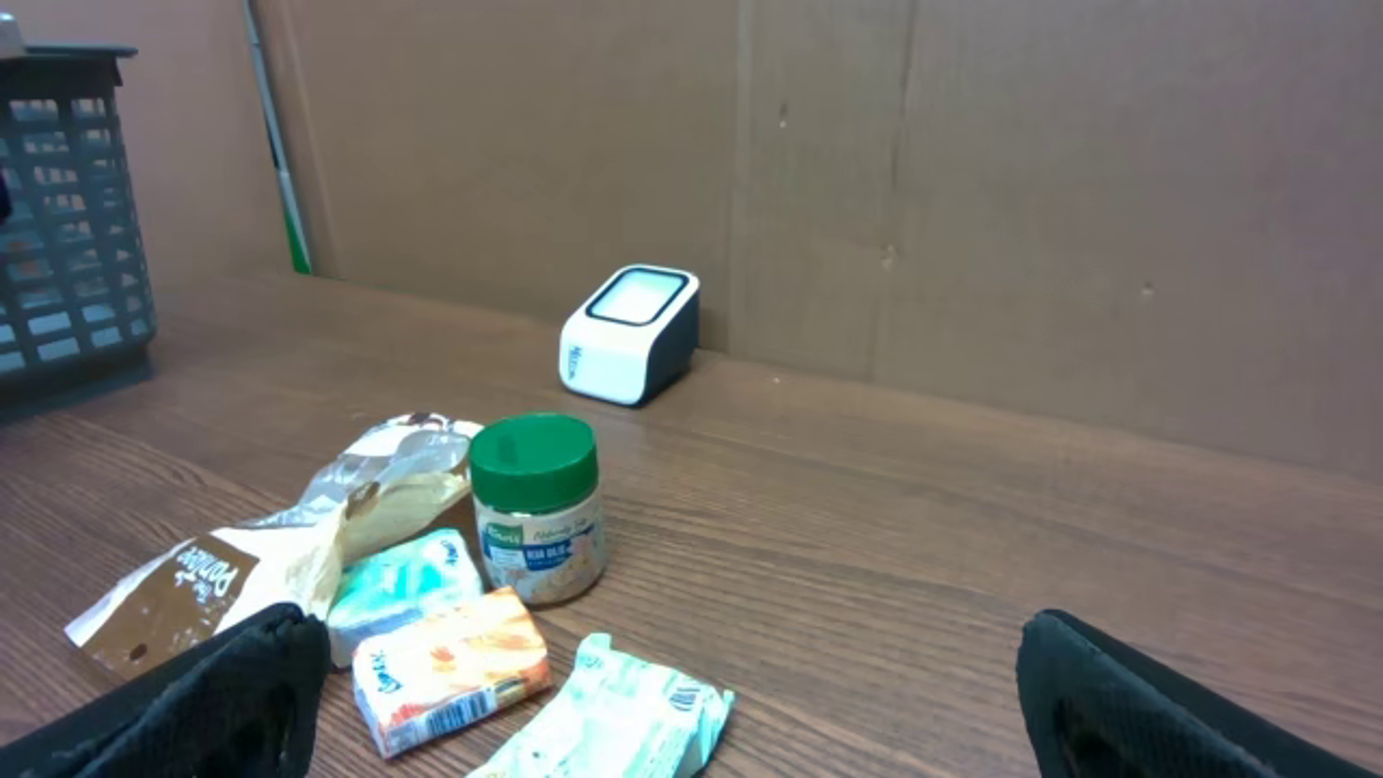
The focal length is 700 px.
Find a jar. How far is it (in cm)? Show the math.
Pixel: (534, 472)
Edge pixels: (528, 415), (549, 601)
Size in the image = √((549 − 528)² + (601 − 415)²) = 187 px
True size ≈ 9.9 cm
Depth = focal length × true size / size in the image = 700 × 9.9 / 187 = 37.1 cm
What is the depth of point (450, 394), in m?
0.619
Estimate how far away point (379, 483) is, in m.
0.360
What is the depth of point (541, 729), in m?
0.281
